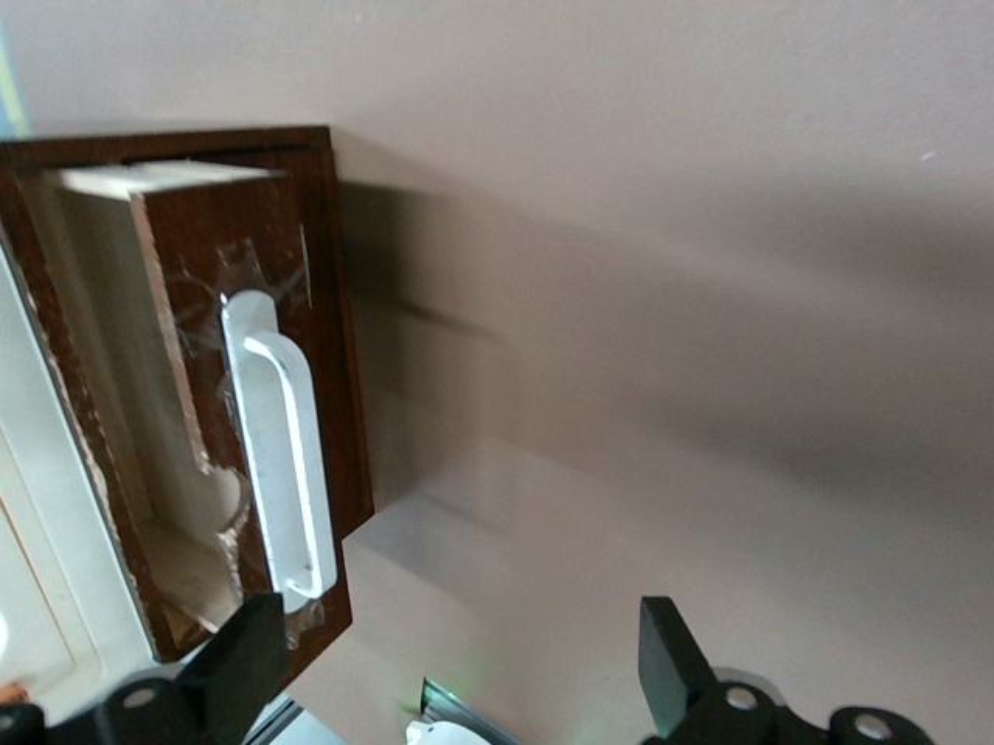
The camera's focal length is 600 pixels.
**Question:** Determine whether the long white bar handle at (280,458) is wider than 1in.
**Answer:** Yes

